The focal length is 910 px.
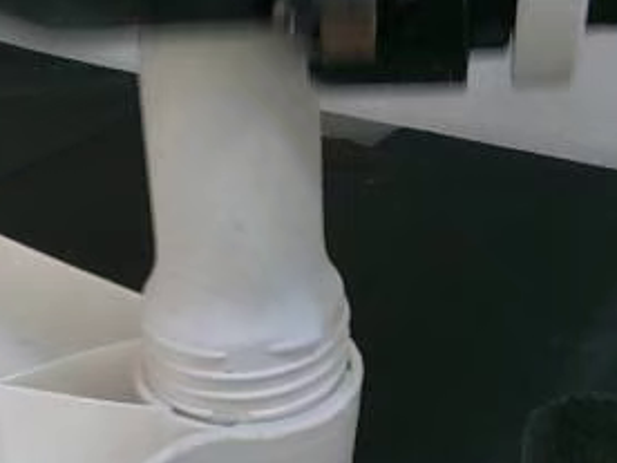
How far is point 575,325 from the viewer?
350 millimetres

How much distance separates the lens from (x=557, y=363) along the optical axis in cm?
32.8

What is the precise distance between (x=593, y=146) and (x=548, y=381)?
6.91 inches

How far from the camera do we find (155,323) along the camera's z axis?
0.229 metres

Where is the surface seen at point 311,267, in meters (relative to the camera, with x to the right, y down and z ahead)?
(0.000, 0.009, 0.227)

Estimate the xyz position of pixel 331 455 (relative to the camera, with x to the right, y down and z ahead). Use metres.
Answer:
(0.006, 0.060, 0.240)

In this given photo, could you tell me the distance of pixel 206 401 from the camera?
0.741 feet

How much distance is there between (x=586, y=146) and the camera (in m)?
0.460

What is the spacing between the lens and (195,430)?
0.225 m

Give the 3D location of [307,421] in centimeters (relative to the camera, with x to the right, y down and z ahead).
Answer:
(0.0, 4.9, 23.0)

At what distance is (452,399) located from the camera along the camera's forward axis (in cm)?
30.0

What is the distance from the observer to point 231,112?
19.1 cm

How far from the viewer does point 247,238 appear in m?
0.214
